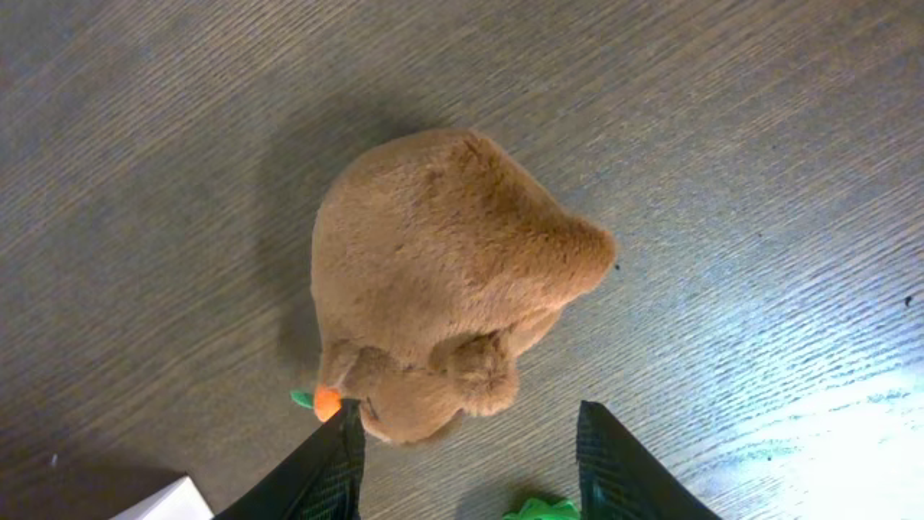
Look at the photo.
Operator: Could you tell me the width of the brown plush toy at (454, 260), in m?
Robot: 0.083
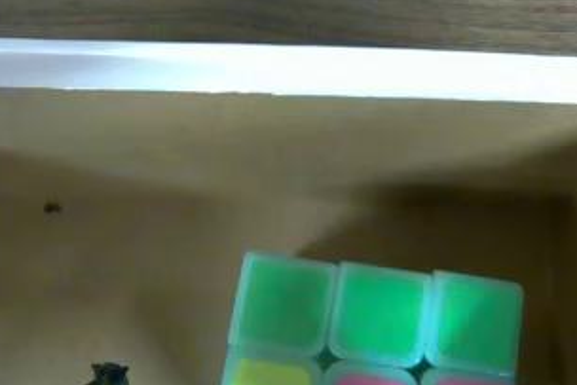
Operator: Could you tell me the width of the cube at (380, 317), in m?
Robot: 0.018
